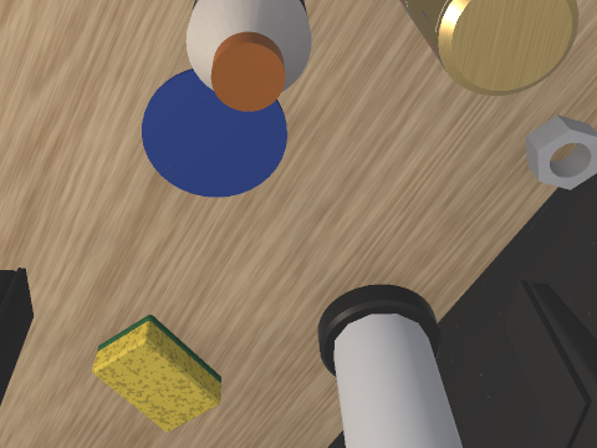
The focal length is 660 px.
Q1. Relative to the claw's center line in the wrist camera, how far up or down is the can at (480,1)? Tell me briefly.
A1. Moving 2.4 cm up aligns it.

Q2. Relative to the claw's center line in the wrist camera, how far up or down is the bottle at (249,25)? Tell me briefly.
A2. Moving 0.6 cm up aligns it.

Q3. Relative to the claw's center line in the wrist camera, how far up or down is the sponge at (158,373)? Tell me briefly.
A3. Moving 29.3 cm down aligns it.

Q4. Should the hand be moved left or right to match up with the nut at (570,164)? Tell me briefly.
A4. Confirmed: right.

